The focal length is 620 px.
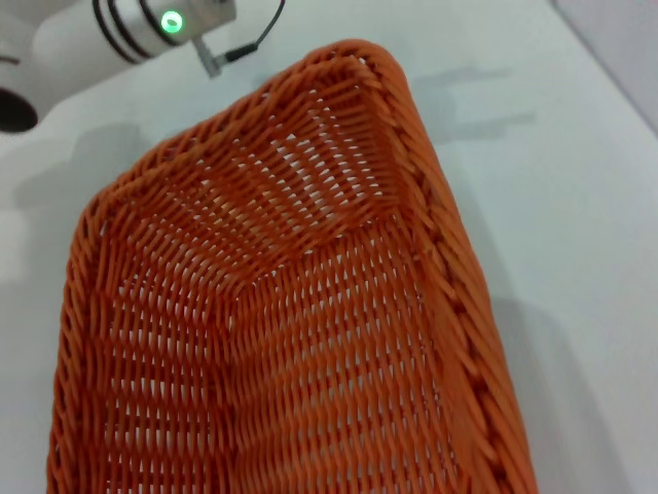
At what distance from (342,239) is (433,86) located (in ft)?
0.527

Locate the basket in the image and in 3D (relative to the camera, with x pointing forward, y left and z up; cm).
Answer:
(289, 310), at (42.4, 3.2, -4.2)

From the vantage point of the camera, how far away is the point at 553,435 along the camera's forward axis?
1.114ft

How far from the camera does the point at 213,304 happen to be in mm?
443

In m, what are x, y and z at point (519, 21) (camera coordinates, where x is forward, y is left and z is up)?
(0.520, -0.152, 0.188)

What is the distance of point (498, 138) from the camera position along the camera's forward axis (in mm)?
460

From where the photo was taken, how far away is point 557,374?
14.03 inches

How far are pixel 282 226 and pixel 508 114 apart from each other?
0.626 ft

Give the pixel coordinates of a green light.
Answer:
(166, 21)

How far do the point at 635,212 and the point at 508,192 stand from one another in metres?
0.080

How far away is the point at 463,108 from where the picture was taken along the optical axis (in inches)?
19.10

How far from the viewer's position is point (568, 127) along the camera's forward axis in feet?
1.472

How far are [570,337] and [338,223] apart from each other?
16.6 centimetres

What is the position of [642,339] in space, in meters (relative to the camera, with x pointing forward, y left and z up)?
(0.355, -0.173, -0.051)

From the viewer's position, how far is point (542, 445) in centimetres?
33.8

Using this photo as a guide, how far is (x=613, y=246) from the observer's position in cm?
38.9

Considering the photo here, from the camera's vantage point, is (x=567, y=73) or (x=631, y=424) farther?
(x=567, y=73)

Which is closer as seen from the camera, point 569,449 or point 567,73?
point 569,449
